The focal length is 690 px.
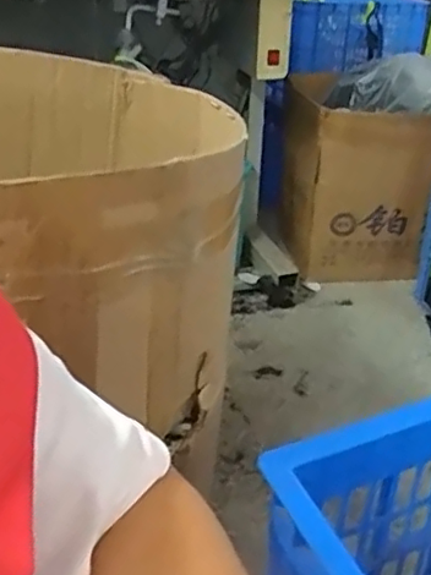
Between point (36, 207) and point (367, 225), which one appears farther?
point (367, 225)

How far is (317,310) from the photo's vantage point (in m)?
1.560

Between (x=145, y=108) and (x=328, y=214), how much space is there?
0.746 m

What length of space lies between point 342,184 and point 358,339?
0.366 meters

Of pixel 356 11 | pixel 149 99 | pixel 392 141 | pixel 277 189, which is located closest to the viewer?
pixel 149 99

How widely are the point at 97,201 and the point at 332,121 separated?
1119 mm

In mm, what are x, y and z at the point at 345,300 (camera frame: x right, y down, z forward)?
(298, 29, 1571)

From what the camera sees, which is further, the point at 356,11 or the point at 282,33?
the point at 356,11

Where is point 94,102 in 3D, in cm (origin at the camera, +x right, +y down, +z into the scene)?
(-17.1, -26.2, 96.8)

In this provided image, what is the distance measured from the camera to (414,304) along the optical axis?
5.077 ft

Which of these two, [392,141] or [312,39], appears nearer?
[392,141]

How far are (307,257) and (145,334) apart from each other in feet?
3.572

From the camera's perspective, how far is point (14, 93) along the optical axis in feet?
3.222

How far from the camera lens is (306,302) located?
5.171 feet

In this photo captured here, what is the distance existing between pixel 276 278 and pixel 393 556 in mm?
866

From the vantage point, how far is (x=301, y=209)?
5.342ft

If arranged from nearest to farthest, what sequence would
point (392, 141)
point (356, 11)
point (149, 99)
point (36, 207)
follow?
point (36, 207) → point (149, 99) → point (392, 141) → point (356, 11)

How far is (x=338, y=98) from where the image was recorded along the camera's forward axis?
1567mm

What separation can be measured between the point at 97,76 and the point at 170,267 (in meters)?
0.484

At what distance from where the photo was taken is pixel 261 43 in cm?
130.3

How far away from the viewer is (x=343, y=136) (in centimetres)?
154.1

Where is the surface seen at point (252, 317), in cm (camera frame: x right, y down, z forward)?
(8.3, 6.5, 153.0)

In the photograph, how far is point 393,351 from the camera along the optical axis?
4.667 ft
